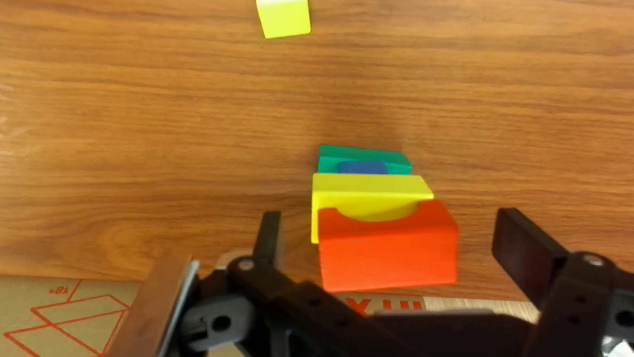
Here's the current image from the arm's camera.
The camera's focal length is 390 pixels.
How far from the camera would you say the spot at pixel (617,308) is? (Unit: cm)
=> 11.1 cm
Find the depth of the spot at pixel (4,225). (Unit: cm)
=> 29.9 cm
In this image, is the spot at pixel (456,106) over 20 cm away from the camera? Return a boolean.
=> true
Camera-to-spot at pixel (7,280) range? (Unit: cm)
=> 31.7 cm
